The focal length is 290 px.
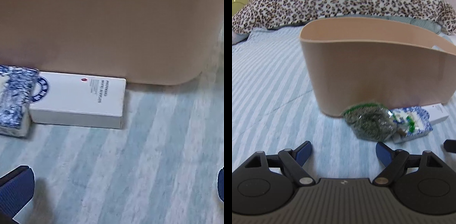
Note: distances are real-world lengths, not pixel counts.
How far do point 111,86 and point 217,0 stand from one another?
0.275 ft

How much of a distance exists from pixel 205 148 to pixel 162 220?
55 mm

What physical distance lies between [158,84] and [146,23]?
2.20 inches

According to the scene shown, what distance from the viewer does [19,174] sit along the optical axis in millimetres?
118

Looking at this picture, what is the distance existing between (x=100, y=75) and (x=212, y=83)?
0.09 m

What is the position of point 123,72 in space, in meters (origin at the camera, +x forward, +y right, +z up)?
(0.183, 0.007, 0.025)

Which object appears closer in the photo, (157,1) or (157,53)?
(157,1)

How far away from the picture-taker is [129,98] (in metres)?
0.20

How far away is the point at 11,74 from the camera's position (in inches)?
7.15

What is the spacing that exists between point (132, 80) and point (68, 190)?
8.2cm

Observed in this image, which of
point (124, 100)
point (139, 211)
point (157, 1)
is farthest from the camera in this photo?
point (124, 100)

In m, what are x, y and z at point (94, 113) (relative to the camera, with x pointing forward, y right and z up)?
(0.172, -0.010, -0.001)

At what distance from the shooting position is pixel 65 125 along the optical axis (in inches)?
7.27

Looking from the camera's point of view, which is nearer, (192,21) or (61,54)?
(192,21)

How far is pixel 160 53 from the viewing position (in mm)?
165

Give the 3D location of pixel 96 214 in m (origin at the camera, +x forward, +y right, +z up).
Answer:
(0.154, -0.009, -0.057)

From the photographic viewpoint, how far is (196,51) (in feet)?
0.55

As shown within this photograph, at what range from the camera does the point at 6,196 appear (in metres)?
0.10

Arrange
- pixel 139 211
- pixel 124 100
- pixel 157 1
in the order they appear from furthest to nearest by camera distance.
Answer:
pixel 124 100 > pixel 139 211 > pixel 157 1

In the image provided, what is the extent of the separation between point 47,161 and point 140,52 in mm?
86

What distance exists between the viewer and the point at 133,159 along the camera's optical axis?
172 mm

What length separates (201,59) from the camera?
0.18 meters

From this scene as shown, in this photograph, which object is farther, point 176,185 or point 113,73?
point 113,73
